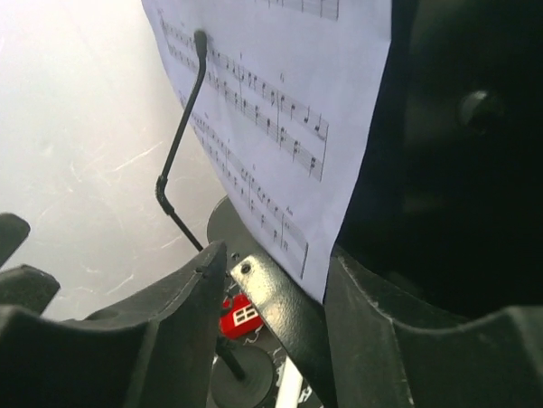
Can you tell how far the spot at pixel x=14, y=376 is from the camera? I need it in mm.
Approx. 35 mm
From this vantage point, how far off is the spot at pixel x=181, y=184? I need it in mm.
Approx. 697 mm
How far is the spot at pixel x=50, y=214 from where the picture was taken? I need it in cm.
Approx. 53.0 cm
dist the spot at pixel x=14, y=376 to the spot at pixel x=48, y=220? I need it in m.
Approx. 0.584 m
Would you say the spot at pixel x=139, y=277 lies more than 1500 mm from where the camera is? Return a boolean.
False
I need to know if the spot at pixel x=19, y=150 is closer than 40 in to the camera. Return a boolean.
True
